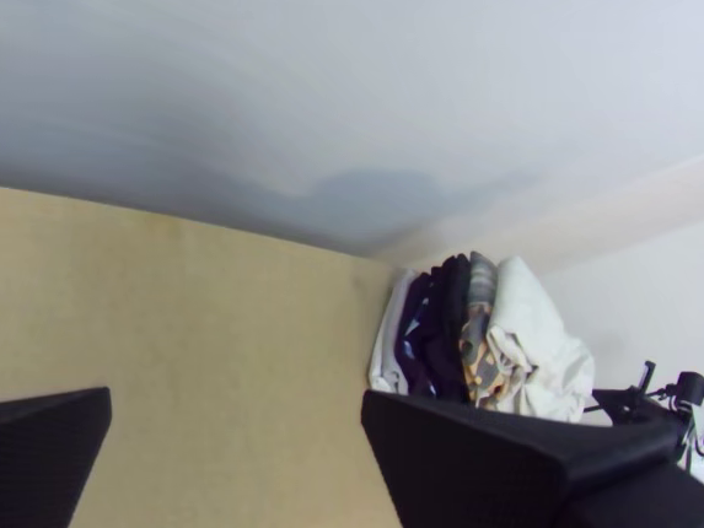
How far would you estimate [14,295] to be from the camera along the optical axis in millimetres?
226

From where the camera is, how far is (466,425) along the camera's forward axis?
0.230 ft

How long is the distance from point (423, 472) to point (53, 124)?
45.8 centimetres

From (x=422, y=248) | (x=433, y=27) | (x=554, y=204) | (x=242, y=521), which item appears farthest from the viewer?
(x=422, y=248)

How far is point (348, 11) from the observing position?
340 millimetres

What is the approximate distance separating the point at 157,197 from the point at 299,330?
290 mm

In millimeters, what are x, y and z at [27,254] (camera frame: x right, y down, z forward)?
(-232, -11, 242)

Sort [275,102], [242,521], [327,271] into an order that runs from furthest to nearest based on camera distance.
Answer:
1. [327,271]
2. [275,102]
3. [242,521]

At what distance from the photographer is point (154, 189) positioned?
534 millimetres

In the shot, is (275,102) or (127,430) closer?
(127,430)

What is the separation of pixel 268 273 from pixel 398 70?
10.63 inches

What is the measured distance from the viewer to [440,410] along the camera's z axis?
0.263 ft

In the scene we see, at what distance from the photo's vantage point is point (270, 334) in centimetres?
43.1

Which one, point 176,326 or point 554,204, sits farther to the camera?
point 554,204

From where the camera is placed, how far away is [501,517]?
57mm

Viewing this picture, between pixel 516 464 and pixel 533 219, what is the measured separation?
43.97 inches

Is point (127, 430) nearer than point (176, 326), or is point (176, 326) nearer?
point (127, 430)

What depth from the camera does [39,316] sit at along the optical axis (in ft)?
0.783

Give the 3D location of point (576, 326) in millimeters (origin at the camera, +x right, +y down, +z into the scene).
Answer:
(1117, 267, 1846)

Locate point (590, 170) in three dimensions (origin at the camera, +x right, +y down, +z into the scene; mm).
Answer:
(534, -204, 808)

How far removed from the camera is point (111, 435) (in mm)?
256

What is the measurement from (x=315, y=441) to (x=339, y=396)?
7.1 centimetres

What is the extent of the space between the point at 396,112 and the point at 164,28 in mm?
301
